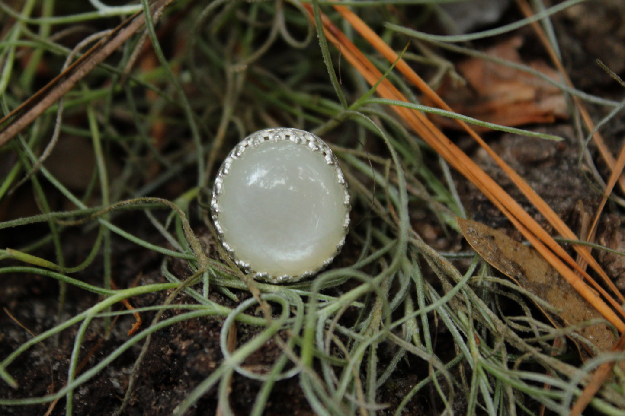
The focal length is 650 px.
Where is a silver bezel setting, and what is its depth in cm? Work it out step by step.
Position in the image: (257, 142)
Edges: (264, 280), (286, 127)
Size in pixels = √((286 − 264)² + (280 − 127)²) = 155 px
Physical size ≈ 2.0 cm
Depth = focal length × physical size / size in pixels = 650 × 2.0 / 155 = 8.4 cm
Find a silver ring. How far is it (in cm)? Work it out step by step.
Position in the image: (280, 204)
Edges: (277, 128), (286, 281)
Size in pixels = √((286 − 277)² + (281 − 128)²) = 153 px
Physical size ≈ 2.0 cm
Depth = focal length × physical size / size in pixels = 650 × 2.0 / 153 = 8.5 cm
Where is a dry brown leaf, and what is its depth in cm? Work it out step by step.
Position in the image: (536, 279)
Edges: (457, 218), (612, 341)
Size in pixels = √((612 − 457)² + (341 − 218)²) = 198 px
Physical size ≈ 2.5 cm
Depth = focal length × physical size / size in pixels = 650 × 2.5 / 198 = 8.2 cm
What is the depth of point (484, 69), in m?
0.108
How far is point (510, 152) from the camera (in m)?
0.098
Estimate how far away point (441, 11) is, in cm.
11.0
